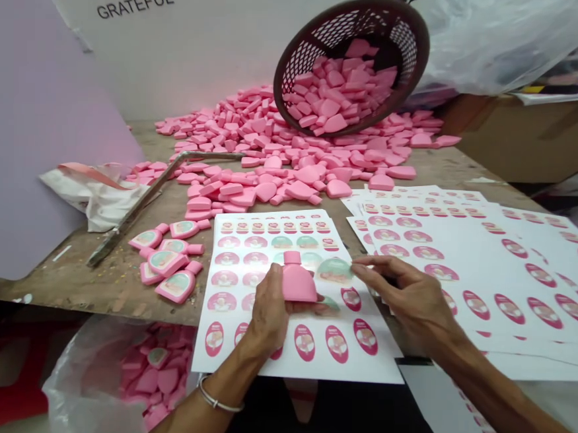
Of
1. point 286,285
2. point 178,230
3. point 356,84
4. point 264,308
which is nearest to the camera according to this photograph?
point 264,308

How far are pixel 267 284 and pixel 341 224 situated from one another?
0.916 ft

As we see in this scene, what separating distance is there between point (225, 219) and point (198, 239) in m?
0.085

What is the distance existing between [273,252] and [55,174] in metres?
0.486

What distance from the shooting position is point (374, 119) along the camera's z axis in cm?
65.8

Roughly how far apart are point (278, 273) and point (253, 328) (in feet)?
0.292

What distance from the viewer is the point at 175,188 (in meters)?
0.556

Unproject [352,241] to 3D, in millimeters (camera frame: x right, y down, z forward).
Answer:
(121, 65, 461)

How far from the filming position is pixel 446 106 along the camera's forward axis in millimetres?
829

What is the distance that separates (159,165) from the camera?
2.065 feet

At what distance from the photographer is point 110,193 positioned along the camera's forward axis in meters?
0.447

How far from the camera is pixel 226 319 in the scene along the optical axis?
29.2cm

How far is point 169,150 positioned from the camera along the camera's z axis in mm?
727

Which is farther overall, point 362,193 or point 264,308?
point 362,193

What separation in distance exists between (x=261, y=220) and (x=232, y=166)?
1.186 feet

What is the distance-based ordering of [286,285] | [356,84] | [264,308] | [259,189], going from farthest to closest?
[356,84], [259,189], [286,285], [264,308]

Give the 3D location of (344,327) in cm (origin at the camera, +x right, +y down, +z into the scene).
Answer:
(7.0, 19.9, 31.0)

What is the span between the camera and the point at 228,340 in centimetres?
27.3

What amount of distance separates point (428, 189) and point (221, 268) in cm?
57.5

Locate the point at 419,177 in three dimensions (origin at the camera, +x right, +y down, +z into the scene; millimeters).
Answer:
(347, -146, 673)

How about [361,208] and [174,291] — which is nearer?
[174,291]

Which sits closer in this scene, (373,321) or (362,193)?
(373,321)

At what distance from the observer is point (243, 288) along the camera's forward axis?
33.1 cm
